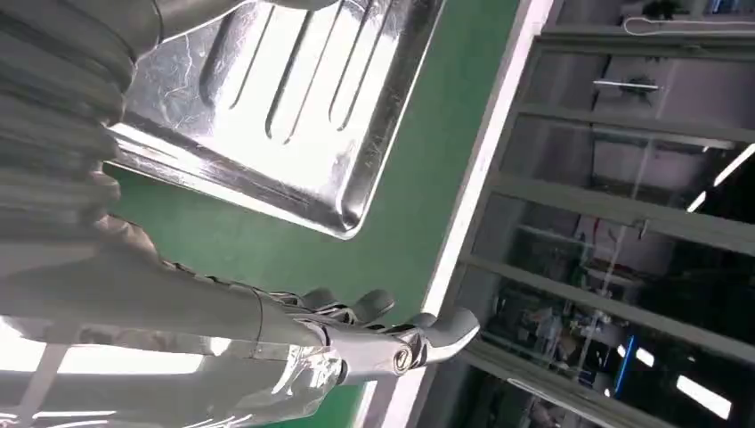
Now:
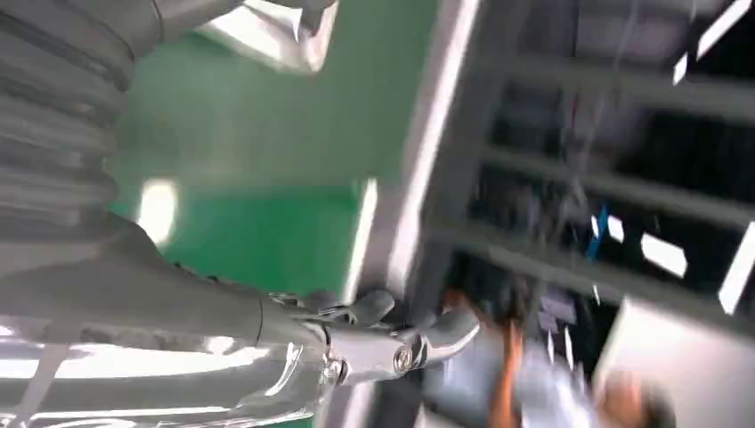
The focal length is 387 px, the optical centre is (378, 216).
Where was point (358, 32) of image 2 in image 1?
[392, 182]
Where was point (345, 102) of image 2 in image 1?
[374, 244]
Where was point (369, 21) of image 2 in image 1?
[404, 172]
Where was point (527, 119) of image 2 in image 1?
[547, 237]
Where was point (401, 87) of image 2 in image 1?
[428, 225]
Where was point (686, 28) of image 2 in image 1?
[701, 164]
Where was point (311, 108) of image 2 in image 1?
[340, 253]
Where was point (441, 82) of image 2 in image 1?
[462, 197]
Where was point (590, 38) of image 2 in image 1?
[606, 170]
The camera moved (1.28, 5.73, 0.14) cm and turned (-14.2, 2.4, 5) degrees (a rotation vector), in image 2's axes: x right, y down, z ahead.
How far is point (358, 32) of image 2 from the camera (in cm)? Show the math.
Same point in image 1: (392, 182)
Lens distortion: small
Without the rotation = (392, 182) rotated by (14.2, -2.4, -5) degrees = (369, 81)
Disparity in y = 81 − 32 = 49 px
Pixels from centre = 81 − 216 = -135 px
Depth = (focal length × move down − pixels from centre × move ahead) / disparity = (387 × 5.73 − (-135) × 0.14) / 49 = (2217.51 − (-18.9)) / 49 = 2236.41 / 49 = 45.6 cm
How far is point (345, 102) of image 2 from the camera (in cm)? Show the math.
Same point in image 1: (374, 244)
Lens distortion: small
Without the rotation = (374, 244) rotated by (14.2, -2.4, -5) degrees = (356, 148)
Disparity in y = 148 − 102 = 46 px
Pixels from centre = 148 − 216 = -68 px
Depth = (focal length × move down − pixels from centre × move ahead) / disparity = (387 × 5.73 − (-68) × 0.14) / 46 = (2217.51 − (-9.52)) / 46 = 2227.03 / 46 = 48.4 cm
